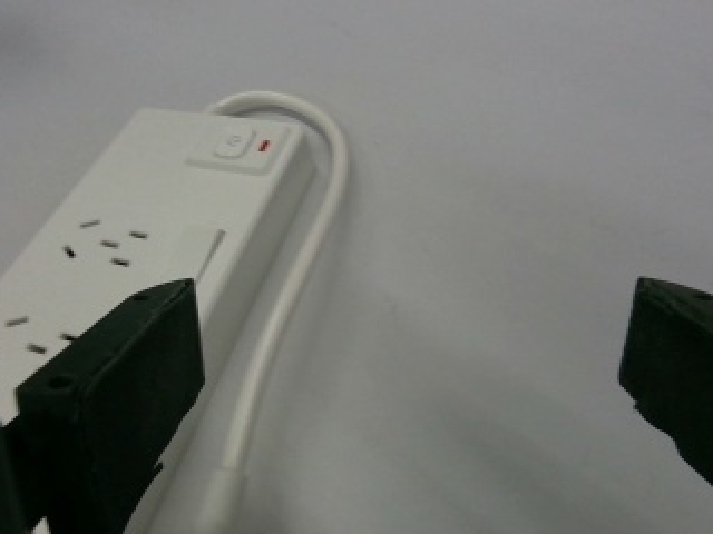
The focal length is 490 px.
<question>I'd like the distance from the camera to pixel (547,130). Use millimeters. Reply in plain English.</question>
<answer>The range from the camera to pixel (547,130) is 222 mm.</answer>
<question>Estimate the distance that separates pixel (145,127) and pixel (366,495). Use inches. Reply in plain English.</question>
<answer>The vector from pixel (145,127) to pixel (366,495) has a length of 7.1 in.</answer>
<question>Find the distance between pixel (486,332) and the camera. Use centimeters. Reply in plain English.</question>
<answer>Measured from the camera, pixel (486,332) is 16.9 cm away.</answer>
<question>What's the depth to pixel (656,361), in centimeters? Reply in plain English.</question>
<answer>From where the picture was taken, pixel (656,361) is about 8.3 cm away.</answer>
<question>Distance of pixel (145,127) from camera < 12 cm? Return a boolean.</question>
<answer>False</answer>
